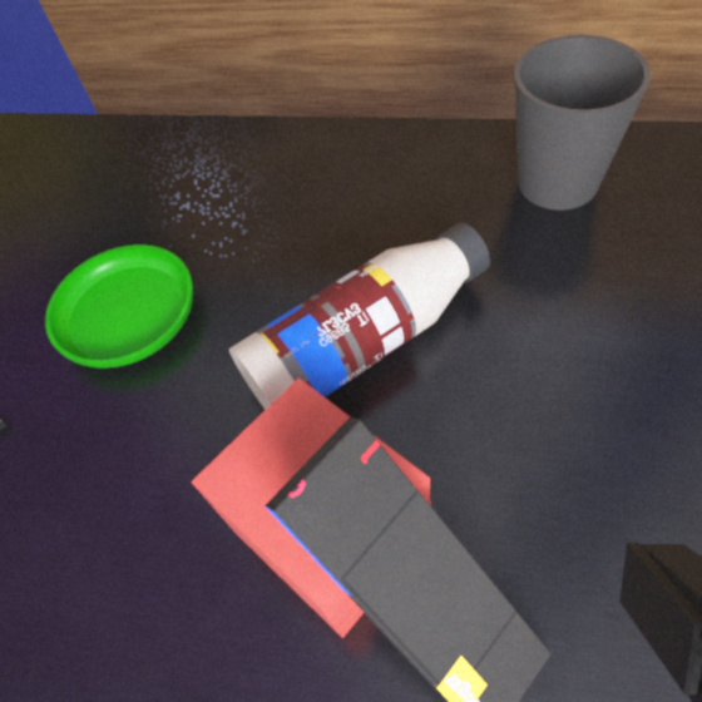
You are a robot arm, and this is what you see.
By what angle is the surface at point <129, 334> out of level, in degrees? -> Approx. 0°
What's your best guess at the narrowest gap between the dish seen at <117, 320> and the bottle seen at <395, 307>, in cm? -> Approx. 4.7 centimeters
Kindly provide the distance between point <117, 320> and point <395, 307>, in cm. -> Approx. 17.1 centimeters
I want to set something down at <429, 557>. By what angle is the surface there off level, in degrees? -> Approx. 46°
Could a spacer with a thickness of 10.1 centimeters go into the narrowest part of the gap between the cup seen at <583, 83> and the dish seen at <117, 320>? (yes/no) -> Yes
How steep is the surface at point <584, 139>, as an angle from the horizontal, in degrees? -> Approx. 82°
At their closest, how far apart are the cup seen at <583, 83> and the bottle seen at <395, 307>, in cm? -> Approx. 6.2 centimeters
